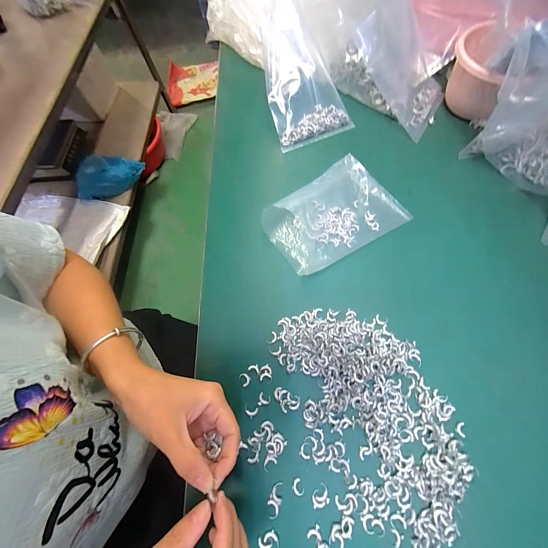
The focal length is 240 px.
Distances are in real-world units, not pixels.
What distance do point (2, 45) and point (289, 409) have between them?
1564 millimetres

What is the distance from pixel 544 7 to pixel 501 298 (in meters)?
0.362

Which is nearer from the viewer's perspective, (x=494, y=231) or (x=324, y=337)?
(x=324, y=337)

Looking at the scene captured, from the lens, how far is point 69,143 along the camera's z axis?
117.4cm

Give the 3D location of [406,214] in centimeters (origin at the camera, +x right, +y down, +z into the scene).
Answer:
(20.1, -9.0, 36.5)

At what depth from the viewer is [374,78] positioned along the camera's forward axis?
0.449m

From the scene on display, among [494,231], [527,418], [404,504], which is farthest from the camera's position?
[494,231]

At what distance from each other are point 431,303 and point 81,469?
0.449 m

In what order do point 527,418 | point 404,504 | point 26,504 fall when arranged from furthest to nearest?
point 527,418, point 404,504, point 26,504

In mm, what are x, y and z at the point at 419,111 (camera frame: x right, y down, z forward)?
(260, -291, 431)

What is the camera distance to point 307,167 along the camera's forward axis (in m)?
0.421

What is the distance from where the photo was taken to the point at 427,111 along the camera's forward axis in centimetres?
43.2

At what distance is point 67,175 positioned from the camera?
1.101 meters

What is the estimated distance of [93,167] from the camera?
97.8cm

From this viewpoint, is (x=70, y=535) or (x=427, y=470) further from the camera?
(x=427, y=470)

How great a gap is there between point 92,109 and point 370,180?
149.2cm

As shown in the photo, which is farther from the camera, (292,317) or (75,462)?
(292,317)

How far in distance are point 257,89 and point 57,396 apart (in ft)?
1.874

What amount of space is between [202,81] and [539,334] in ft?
6.539

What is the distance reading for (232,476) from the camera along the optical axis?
255 millimetres

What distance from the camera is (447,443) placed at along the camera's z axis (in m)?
0.258

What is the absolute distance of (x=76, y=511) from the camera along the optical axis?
18.2 centimetres

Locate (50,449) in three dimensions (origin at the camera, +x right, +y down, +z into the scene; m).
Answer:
(-0.156, 0.123, 0.168)
